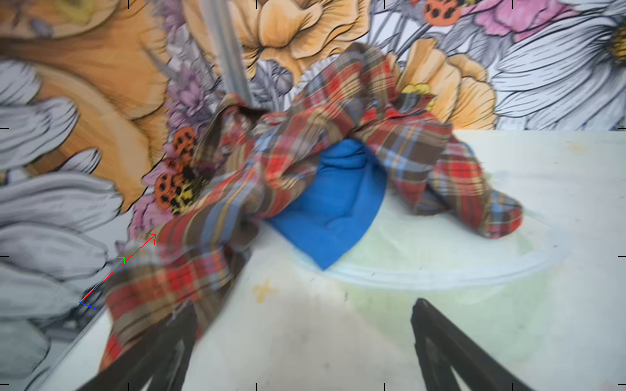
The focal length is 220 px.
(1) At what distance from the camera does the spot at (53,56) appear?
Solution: 21.4 cm
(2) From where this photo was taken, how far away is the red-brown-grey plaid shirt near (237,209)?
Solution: 16.5 cm
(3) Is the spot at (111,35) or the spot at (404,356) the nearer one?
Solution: the spot at (404,356)
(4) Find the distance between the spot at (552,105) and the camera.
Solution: 35.8 cm
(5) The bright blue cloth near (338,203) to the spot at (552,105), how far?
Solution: 39.7 cm
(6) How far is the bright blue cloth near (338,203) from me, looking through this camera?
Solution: 27.7 cm
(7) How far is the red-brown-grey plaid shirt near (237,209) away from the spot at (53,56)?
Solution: 24.2 cm
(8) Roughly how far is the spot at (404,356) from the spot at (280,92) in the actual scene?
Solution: 46.1 cm
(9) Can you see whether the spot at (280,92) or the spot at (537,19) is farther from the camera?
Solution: the spot at (280,92)
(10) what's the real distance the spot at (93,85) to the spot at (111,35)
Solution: 6.2 cm
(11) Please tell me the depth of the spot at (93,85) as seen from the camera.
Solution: 24.5 cm
